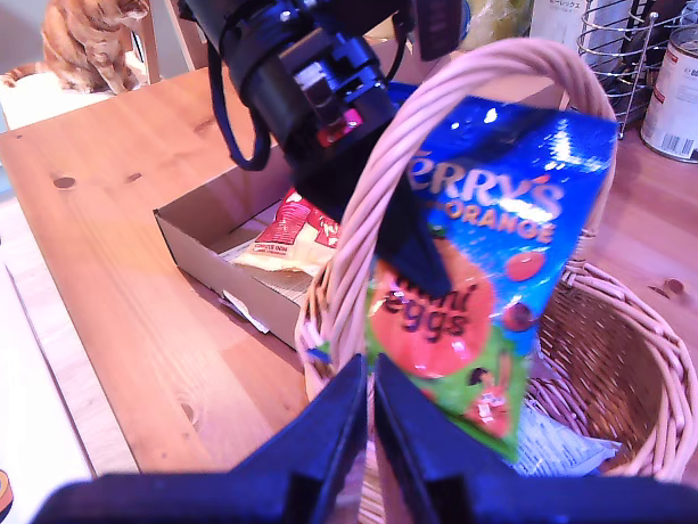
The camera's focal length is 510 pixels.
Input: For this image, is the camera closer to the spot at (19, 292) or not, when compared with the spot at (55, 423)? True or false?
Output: False
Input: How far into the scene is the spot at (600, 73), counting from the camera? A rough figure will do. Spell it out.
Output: Six hundred thirty-seven millimetres
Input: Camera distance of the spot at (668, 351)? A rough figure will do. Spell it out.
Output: Two hundred fifty millimetres
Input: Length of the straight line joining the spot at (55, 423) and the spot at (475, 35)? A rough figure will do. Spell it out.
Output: Six hundred ninety-four millimetres
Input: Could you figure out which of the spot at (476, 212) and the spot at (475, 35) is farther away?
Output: The spot at (475, 35)
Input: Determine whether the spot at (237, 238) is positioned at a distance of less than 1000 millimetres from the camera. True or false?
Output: True
